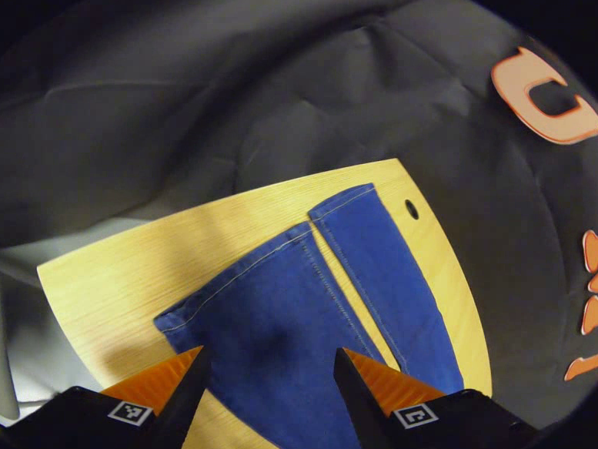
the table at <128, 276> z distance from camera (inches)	6.1
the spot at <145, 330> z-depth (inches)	5.6
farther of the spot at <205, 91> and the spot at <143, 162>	spot at <143, 162>
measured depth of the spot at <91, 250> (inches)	5.6
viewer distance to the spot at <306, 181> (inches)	14.1
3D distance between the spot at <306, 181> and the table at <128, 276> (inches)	10.8
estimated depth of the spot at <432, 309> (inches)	16.5
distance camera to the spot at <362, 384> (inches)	3.5
